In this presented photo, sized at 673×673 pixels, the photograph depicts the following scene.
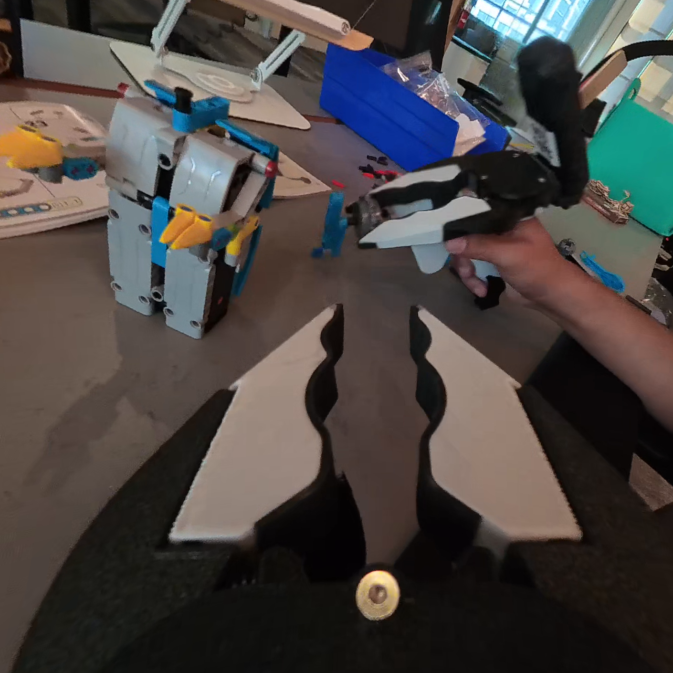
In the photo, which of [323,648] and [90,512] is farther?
[90,512]

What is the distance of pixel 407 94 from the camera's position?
57.5 cm

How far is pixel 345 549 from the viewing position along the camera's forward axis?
0.187 m

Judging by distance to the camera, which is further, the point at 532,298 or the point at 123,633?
the point at 532,298

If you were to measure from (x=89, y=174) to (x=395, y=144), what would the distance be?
0.545 m

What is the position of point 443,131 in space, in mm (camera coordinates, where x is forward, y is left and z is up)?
(558, -163, 304)

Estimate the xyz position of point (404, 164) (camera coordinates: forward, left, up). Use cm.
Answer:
(63.0, -11.9, 28.4)

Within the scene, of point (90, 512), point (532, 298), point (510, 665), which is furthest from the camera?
point (532, 298)

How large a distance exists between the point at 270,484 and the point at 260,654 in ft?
0.091

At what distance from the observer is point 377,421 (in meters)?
0.248

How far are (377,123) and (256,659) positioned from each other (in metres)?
0.708

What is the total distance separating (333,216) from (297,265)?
0.057 metres

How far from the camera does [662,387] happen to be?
13.08 inches

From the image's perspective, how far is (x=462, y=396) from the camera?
0.088 meters

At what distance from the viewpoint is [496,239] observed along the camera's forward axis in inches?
12.20

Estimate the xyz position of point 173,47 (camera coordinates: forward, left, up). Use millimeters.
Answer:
(2264, 852, 1575)

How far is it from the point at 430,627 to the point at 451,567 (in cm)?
15.2

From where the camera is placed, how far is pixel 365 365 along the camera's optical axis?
11.11 inches

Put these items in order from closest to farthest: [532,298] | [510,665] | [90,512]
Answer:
[510,665] → [90,512] → [532,298]

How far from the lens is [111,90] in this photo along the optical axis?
0.453 metres

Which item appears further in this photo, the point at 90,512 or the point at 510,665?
the point at 90,512

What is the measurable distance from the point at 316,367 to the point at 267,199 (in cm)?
16.6

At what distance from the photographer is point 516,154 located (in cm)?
31.1
